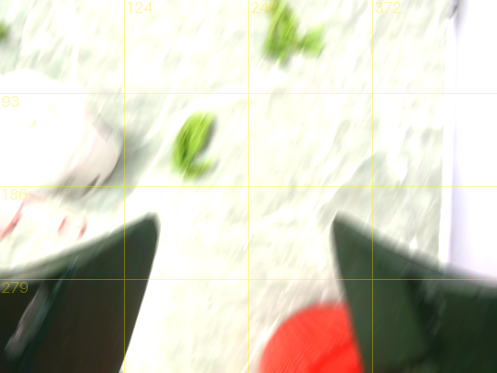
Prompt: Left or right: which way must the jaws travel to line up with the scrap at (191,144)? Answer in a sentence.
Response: The scrap at (191,144) is positioned to the gripper's left.

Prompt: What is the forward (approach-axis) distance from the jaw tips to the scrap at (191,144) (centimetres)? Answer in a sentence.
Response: The approach-axis offset between the TCP and the scrap at (191,144) is 20.7 cm.

